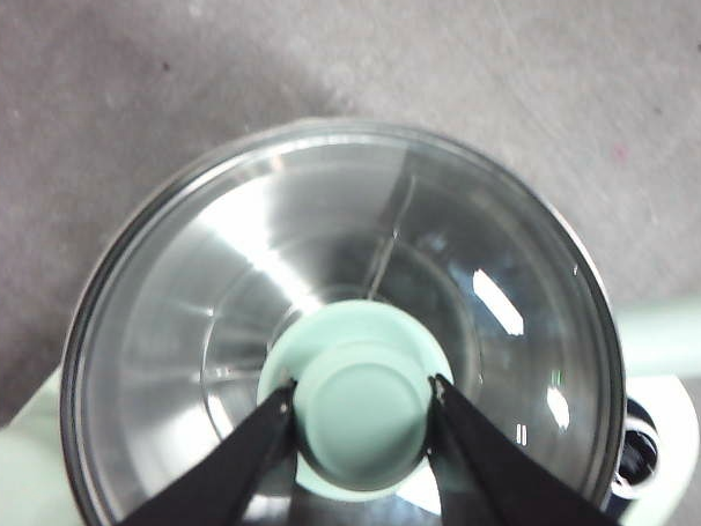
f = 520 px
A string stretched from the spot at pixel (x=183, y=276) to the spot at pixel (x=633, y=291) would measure 26.2 cm.
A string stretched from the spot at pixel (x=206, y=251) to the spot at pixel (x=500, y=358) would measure 10.0 cm.
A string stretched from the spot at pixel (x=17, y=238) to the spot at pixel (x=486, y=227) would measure 26.0 cm.
